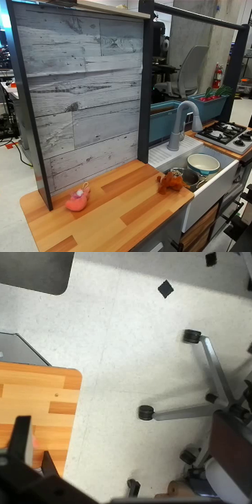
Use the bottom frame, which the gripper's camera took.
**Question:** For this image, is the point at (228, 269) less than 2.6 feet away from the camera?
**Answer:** nope

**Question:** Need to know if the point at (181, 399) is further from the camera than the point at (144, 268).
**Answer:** yep

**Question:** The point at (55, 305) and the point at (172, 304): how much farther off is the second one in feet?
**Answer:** 0.7 feet

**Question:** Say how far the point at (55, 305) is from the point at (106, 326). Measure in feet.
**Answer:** 0.7 feet

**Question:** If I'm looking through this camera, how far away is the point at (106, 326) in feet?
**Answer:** 4.3 feet

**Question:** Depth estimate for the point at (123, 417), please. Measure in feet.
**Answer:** 4.8 feet

